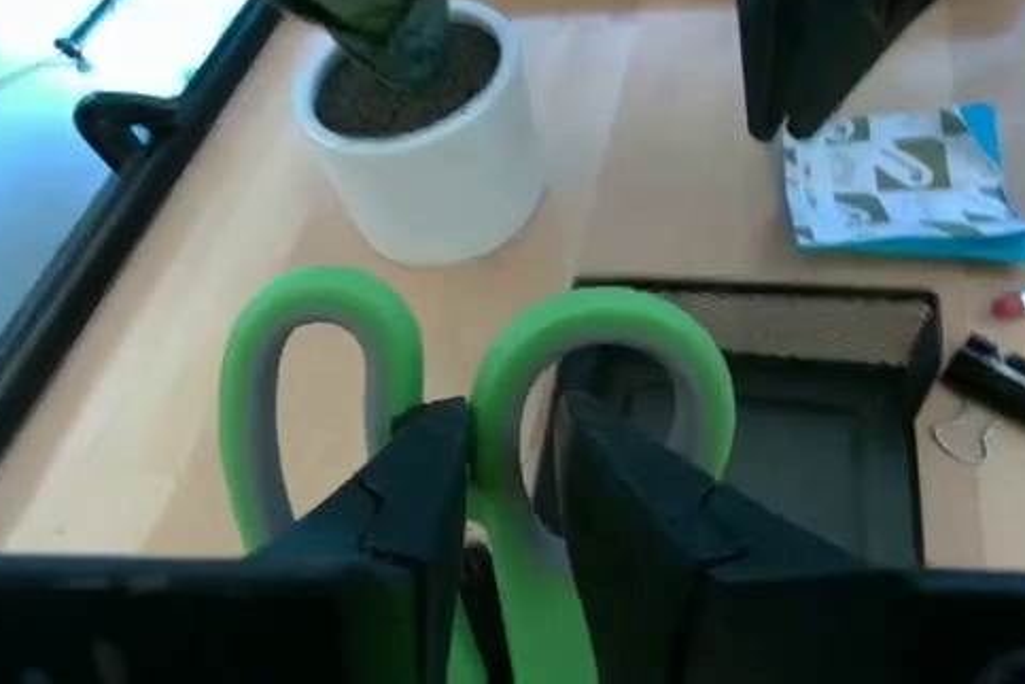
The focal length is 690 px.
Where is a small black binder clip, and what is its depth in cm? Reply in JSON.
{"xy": [998, 379], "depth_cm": 22.0}
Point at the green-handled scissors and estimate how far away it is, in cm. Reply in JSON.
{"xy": [593, 323], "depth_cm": 10.4}
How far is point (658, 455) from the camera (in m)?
0.081
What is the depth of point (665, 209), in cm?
30.8
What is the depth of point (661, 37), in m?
0.374
